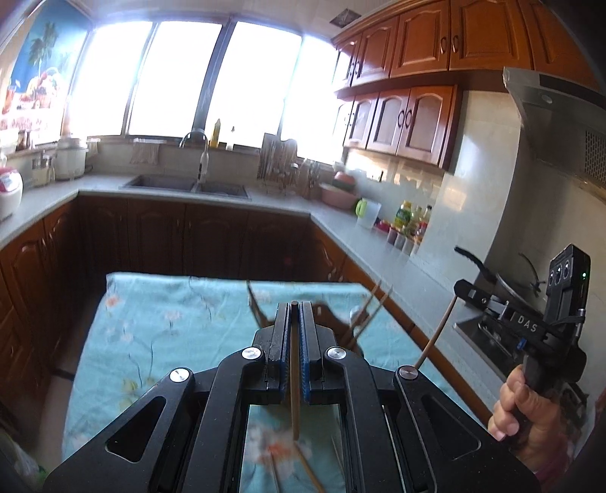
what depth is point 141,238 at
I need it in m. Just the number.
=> 1.14
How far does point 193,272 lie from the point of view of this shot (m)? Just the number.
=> 1.33
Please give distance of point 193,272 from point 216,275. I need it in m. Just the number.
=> 0.15
